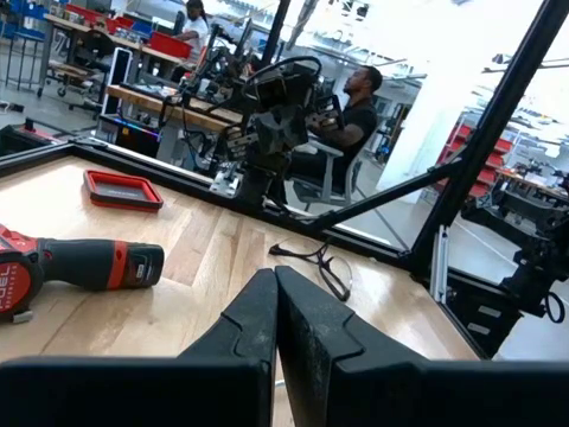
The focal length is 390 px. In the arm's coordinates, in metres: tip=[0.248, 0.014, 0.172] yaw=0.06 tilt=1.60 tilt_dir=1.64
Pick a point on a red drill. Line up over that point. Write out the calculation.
Red drill: pixel (13, 272)
Going straight down, the gripper lands: below the image
Gap right in the image ≈ -0.152 m
Gap up in the image ≈ 0.168 m
Image right, in the arm's axes = (cos(yaw), sin(yaw)) = (cos(0.06), sin(0.06)) = (0.998, 0.060)
Image up, in the arm's axes = (-sin(yaw), cos(yaw)) = (-0.060, 0.998)
Move = gap right × image right + gap up × image up = -0.152 × (0.998, 0.060) + 0.168 × (-0.060, 0.998) = (-0.162, 0.159) m
Goal = tip + move = (0.248, 0.014) + (-0.162, 0.159) = (0.086, 0.173) m
Length of the move = √((-0.162)² + 0.159²) = 0.227 m
Lined up before the move (within 0.02 m)? 0.227 ≥ 0.02, so no
